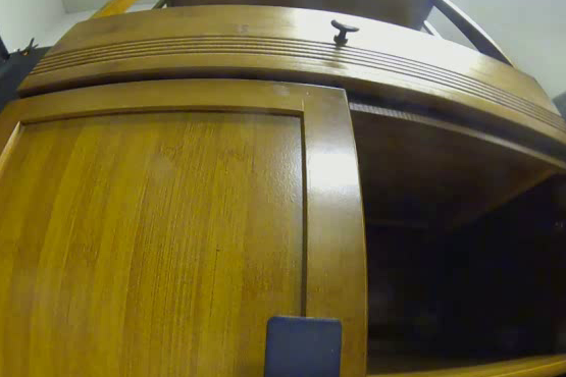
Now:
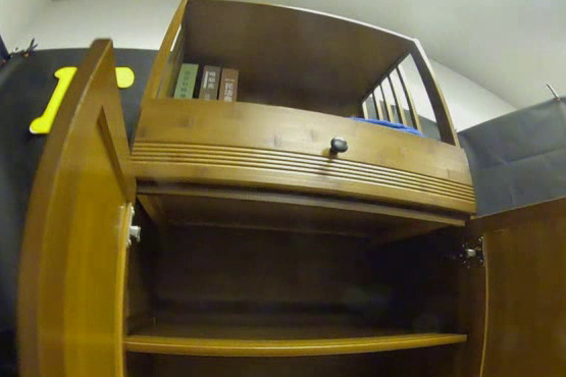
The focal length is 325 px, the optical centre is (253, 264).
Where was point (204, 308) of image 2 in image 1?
hidden
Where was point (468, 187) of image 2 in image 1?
[560, 119]
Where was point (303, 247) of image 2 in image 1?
hidden
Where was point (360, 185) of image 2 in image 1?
[391, 78]
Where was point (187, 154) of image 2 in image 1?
[105, 54]
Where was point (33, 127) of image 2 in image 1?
hidden
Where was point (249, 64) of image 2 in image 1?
hidden
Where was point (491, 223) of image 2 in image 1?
out of view
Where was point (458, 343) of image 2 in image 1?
out of view
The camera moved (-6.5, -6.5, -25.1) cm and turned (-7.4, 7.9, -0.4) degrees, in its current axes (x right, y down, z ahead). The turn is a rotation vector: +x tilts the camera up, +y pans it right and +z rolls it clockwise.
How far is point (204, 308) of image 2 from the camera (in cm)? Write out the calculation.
Match in image 1: hidden, so can't triangulate
Depth ≈ 75.1 cm
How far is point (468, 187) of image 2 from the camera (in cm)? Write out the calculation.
Match in image 1: (560, 119)
Lens distortion: too large to triangulate
Depth ≈ 48.2 cm
